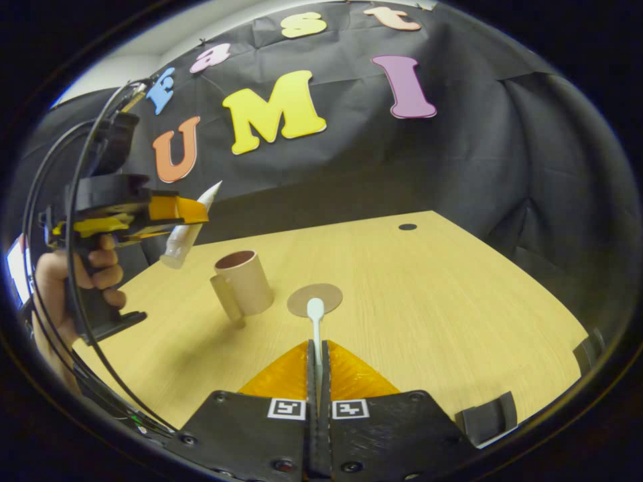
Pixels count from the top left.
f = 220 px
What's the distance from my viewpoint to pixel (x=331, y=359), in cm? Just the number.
10.9
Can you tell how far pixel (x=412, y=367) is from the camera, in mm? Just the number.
166
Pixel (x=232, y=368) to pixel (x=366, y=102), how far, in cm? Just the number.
78.2
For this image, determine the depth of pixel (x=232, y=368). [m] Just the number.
0.200
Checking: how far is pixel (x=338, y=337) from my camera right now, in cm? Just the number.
23.8
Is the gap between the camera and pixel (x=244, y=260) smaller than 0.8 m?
Yes
